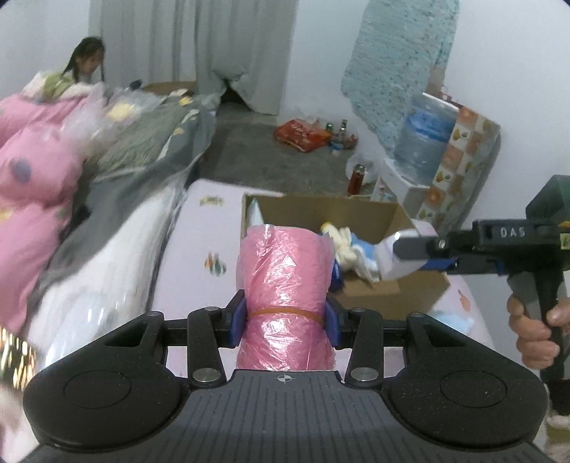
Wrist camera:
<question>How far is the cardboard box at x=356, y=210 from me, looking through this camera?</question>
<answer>0.486 meters</answer>
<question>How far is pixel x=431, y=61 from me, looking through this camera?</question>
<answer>1.042 meters</answer>
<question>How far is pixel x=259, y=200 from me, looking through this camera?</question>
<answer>0.450 meters</answer>
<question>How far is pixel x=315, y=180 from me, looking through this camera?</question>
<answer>1.658 meters</answer>
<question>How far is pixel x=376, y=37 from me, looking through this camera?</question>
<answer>1.517 meters</answer>
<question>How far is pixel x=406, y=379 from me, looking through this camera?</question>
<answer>0.055 meters</answer>
